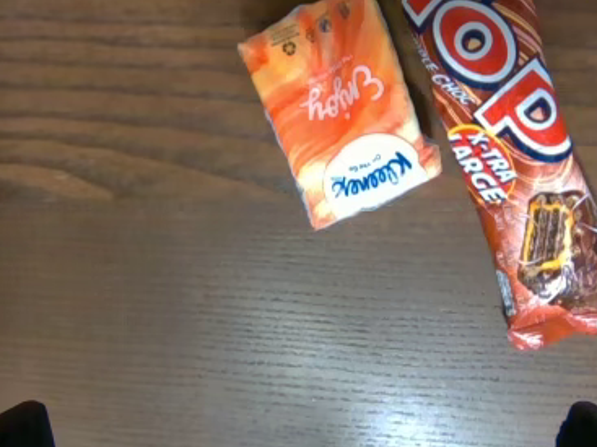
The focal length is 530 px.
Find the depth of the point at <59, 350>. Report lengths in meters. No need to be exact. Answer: 0.25
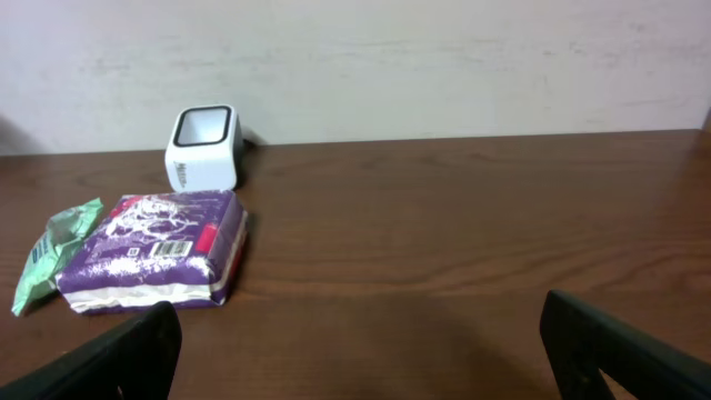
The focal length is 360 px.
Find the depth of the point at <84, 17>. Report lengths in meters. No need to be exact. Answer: 0.52
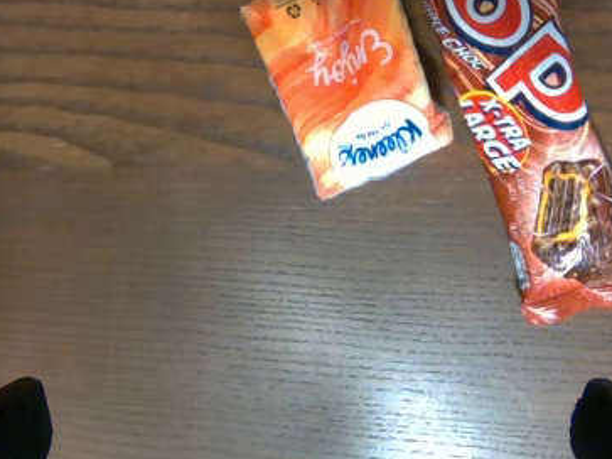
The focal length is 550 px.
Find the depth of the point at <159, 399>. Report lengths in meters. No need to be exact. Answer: 0.25
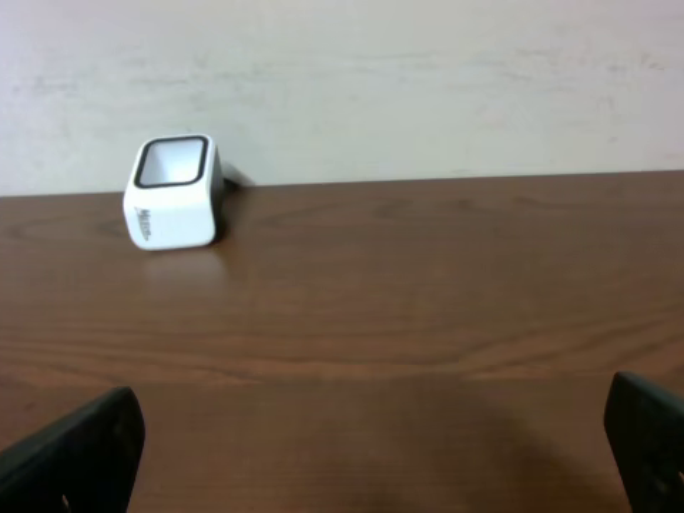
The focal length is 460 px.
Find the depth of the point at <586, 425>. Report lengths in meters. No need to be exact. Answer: 0.27
